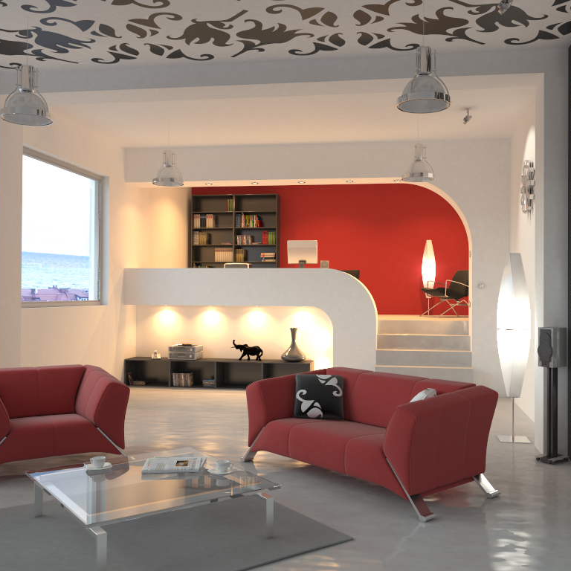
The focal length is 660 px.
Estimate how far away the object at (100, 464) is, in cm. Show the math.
Edge pixels: (85, 466), (112, 464)
Actual size ≈ 16.6 cm
Apparent size = √((112 − 85)² + (466 − 464)²) = 27 px
Depth = focal length × actual size / apparent size = 660 × 16.6 / 27 = 405.8 cm
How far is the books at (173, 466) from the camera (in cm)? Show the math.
Edge pixels: (143, 465), (203, 464)
Actual size ≈ 37.5 cm
Apparent size = √((203 − 143)² + (465 − 464)²) = 60 px
Depth = focal length × actual size / apparent size = 660 × 37.5 / 60 = 412.5 cm
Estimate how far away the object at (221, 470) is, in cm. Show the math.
Edge pixels: (207, 469), (237, 469)
Actual size ≈ 18.0 cm
Apparent size = 237 − 207 = 30 px
Depth = focal length × actual size / apparent size = 660 × 18.0 / 30 = 396.0 cm
